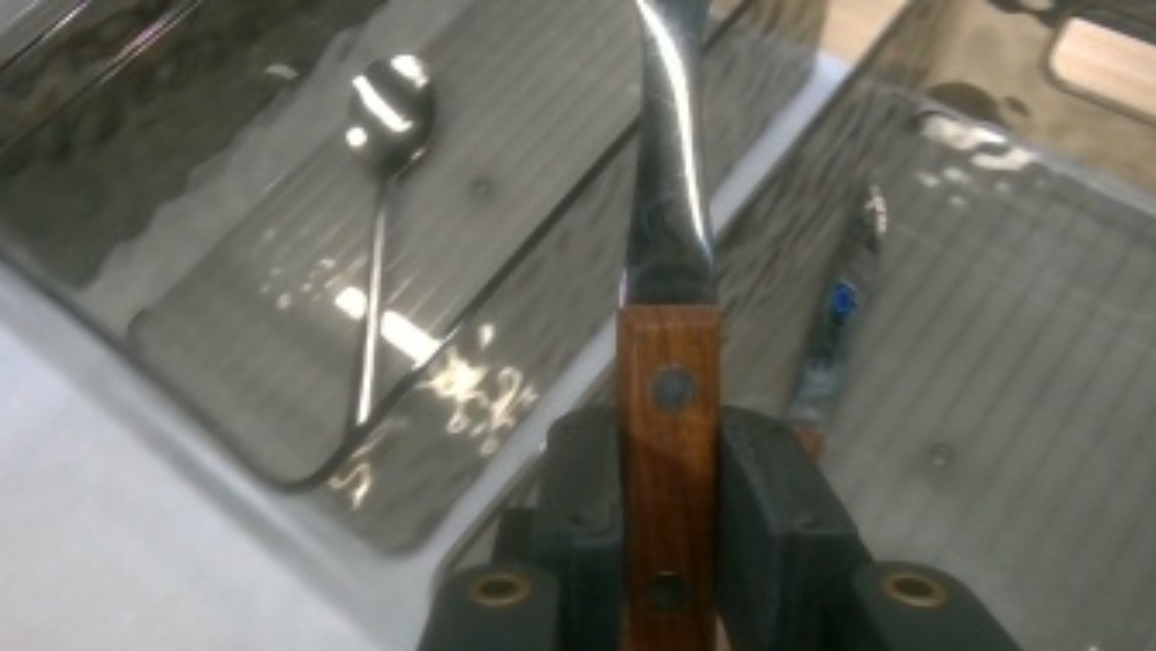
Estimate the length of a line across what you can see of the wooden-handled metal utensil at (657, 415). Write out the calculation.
Actual span ≈ 1.1 cm
Opposite edges: (618, 415), (718, 416)
Span in pixels = √((718 − 618)² + (416 − 415)²) = 100 px
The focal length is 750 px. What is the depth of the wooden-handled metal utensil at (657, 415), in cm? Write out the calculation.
Distance = focal length × actual span / span in pixels = 750 × 1.1 / 100 = 8.3 cm
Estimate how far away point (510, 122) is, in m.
0.306
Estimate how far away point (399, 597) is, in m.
0.235
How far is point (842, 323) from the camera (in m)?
0.255
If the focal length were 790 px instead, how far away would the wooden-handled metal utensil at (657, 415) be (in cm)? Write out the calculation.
Distance = focal length × actual span / span in pixels = 790 × 1.1 / 100 = 8.7 cm
